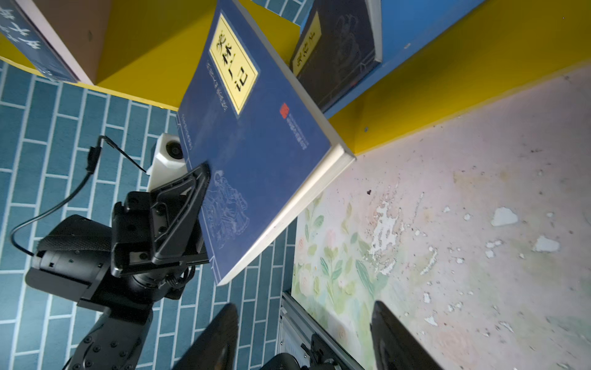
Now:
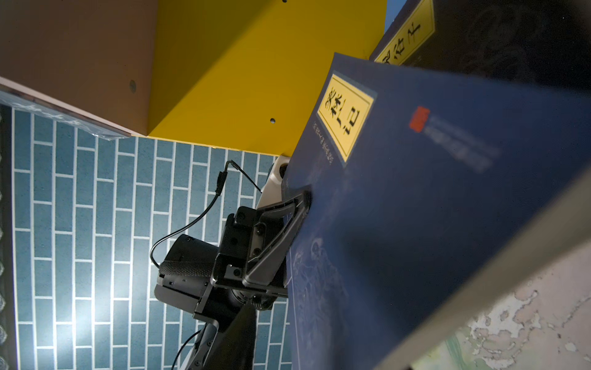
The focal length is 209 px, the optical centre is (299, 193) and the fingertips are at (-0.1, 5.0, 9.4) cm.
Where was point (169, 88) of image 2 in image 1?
[121, 50]
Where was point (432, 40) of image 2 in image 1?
[318, 37]
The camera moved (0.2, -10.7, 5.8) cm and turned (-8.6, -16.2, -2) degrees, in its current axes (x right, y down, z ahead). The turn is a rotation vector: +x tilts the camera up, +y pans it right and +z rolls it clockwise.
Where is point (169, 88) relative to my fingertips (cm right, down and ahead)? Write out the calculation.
Same point in image 1: (121, 50)
Lens distortion: small, but non-square pixels can throw off triangulation
Depth ≈ 22.1 cm
Right of the camera ≈ -13.8 cm
Down from the camera ≈ -10.4 cm
From the fingertips = (right, down, depth) - fingertips = (-13.8, -10.4, 22.1) - (-0.1, 5.0, 9.4) = (-13.7, -15.4, 12.7) cm
Between the fingers? no
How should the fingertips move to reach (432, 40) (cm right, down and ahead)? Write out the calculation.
Same point in image 1: (318, 37)
Lens distortion: small, but non-square pixels can throw off triangulation
Depth ≈ 15.6 cm
Right of the camera ≈ 9.9 cm
Down from the camera ≈ -10.7 cm
From the fingertips = (right, down, depth) - fingertips = (9.9, -10.7, 15.6) - (-0.1, 5.0, 9.4) = (10.0, -15.7, 6.2) cm
Between the fingers? no
